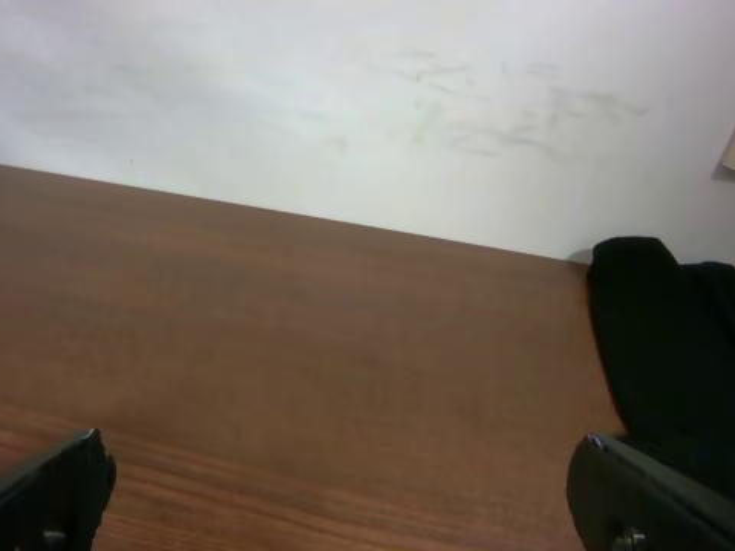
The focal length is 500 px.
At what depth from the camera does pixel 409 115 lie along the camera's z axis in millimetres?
561

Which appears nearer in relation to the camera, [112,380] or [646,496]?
[646,496]

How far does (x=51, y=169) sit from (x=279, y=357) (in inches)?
18.70

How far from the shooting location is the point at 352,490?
286mm

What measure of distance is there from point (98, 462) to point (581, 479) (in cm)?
8.9

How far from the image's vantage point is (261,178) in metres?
0.611

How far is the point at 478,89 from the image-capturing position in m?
0.542

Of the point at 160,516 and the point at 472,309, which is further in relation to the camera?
the point at 472,309

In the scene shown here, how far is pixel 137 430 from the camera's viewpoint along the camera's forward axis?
29.7 centimetres

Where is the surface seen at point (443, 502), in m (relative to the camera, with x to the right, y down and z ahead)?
(0.043, 0.131, 0.289)

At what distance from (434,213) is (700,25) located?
31.7cm

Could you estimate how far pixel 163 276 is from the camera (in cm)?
45.0

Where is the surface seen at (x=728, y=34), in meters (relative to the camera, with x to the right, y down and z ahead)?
(0.350, -0.235, 0.500)

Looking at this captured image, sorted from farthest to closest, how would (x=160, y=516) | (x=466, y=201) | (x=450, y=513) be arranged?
(x=466, y=201)
(x=450, y=513)
(x=160, y=516)

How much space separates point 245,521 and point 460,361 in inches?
8.42

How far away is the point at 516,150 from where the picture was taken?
1.872 ft

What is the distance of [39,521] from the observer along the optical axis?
0.071 m

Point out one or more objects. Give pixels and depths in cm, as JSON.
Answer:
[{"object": "black garment", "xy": [695, 368], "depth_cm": 43.5}]
